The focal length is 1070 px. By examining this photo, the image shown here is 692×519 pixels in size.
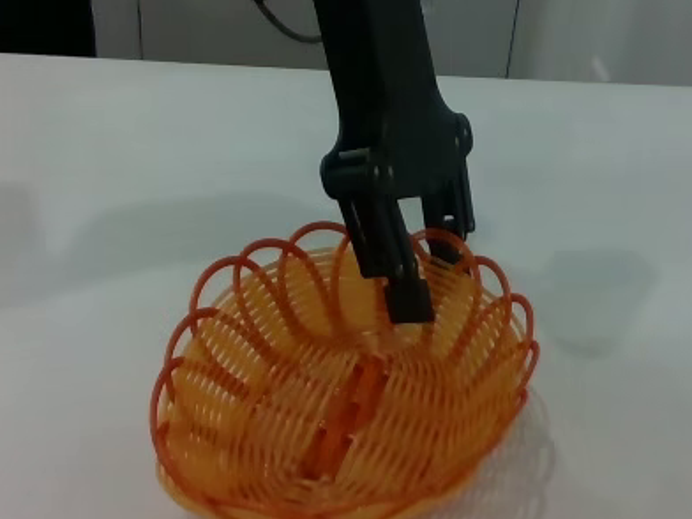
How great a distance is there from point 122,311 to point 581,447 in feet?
0.72

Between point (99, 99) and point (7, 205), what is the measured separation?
0.466ft

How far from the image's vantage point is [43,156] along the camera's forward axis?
2.064 feet

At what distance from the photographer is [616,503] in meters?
0.43

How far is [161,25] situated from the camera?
184.4cm

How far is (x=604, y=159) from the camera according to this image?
2.305 feet

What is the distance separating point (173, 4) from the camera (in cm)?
181.1

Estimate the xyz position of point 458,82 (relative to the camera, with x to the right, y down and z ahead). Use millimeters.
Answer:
(83, -131, 788)

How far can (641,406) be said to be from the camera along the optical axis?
0.49 meters

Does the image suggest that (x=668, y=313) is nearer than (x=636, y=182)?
Yes

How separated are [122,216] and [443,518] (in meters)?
0.26

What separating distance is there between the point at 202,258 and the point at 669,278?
0.837ft

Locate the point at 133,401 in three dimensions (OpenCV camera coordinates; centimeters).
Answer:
(-9.0, 6.0, 45.7)

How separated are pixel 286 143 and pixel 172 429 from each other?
0.31m

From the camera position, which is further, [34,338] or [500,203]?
[500,203]

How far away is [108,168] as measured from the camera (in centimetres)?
62.6

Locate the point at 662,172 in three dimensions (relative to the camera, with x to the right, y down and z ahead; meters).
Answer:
(0.208, -0.058, 0.696)

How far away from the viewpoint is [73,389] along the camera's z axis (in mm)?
460

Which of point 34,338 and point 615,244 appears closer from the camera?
point 34,338

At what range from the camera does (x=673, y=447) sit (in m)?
0.47
